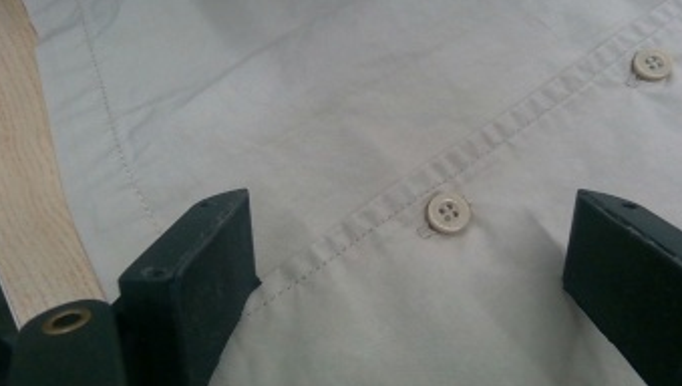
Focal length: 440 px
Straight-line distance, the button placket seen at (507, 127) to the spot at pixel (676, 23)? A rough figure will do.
Around 9 cm
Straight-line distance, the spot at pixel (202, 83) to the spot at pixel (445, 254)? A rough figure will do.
Around 12 cm
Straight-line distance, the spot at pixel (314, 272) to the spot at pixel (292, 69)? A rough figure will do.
Around 9 cm
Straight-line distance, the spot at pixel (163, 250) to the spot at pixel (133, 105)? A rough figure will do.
Around 13 cm
